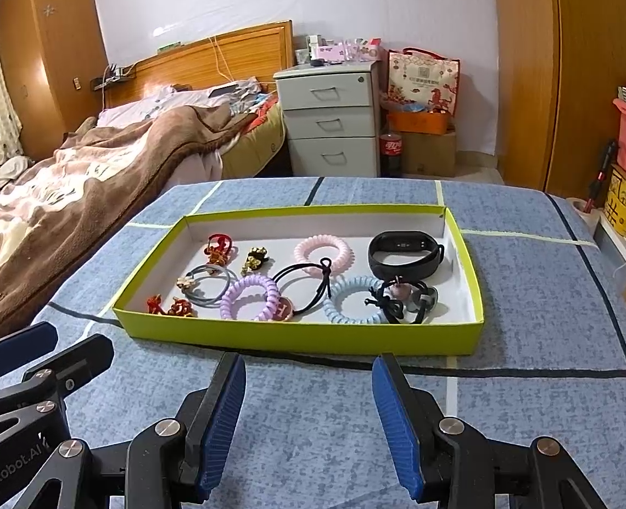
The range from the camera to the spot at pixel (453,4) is 122.6 centimeters.
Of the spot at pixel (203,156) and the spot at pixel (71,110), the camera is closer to the spot at pixel (203,156).
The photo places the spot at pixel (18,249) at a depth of 52.7 centimeters.
